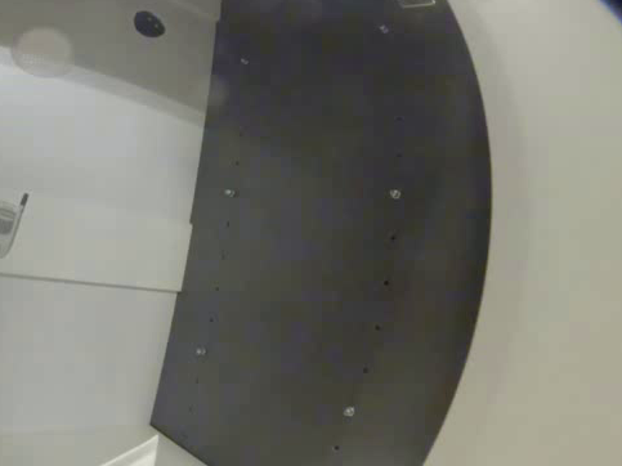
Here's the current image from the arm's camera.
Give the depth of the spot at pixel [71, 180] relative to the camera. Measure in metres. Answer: 0.289
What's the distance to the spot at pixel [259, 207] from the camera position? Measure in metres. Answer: 0.351
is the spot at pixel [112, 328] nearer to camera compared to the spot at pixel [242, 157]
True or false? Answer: true
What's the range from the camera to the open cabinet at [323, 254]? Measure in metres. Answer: 0.307
